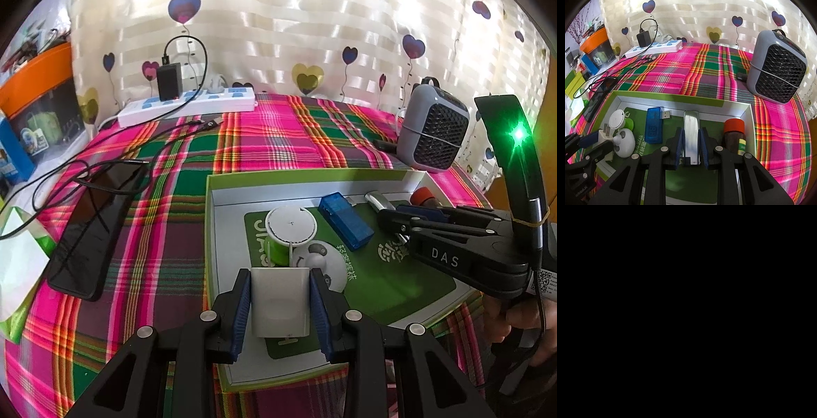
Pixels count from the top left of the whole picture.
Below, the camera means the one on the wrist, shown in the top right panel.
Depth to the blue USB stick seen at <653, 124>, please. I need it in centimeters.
12.2 cm
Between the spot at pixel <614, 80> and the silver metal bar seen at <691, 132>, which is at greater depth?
the spot at pixel <614, 80>
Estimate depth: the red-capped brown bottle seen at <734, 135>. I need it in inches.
3.7 in
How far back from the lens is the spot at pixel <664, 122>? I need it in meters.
0.139 m
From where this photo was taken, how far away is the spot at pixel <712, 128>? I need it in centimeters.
13.0 cm
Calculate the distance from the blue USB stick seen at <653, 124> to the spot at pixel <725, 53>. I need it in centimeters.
30.2 cm
